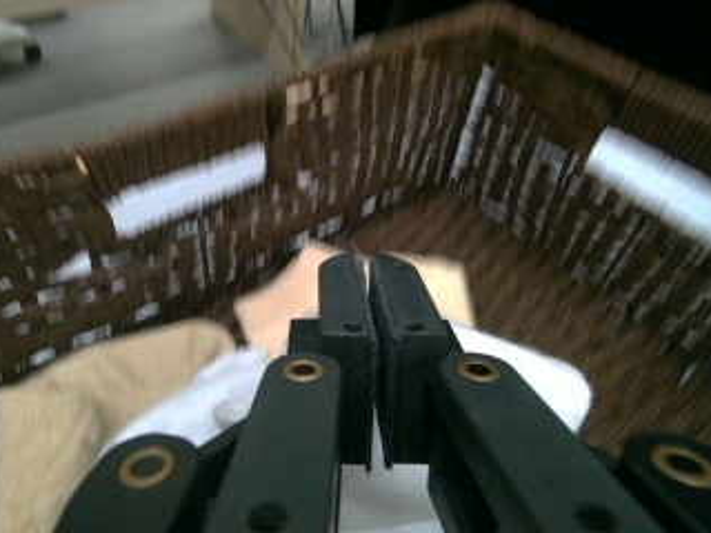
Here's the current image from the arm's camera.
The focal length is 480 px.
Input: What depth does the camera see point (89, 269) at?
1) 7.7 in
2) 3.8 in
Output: 1)
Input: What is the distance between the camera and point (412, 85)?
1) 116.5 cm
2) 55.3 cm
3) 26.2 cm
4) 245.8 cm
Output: 3)
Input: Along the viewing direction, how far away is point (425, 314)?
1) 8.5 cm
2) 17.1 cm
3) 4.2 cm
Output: 1)
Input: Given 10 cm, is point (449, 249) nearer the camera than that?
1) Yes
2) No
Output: 2)
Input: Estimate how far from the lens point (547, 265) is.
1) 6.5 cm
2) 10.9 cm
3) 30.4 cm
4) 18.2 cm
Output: 3)
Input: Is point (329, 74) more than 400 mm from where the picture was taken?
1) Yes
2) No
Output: 2)
